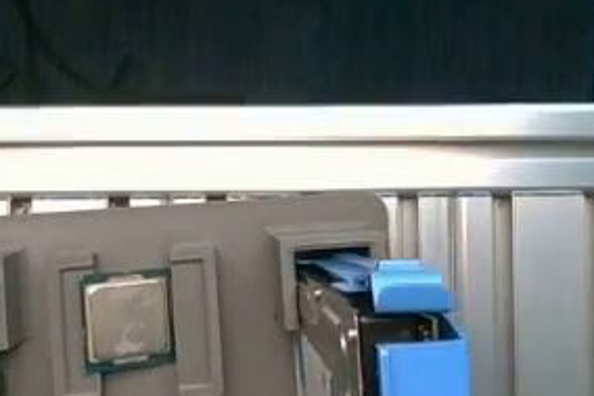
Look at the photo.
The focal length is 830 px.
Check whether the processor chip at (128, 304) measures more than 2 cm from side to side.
yes
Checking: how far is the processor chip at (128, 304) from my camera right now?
Maybe 321 mm.
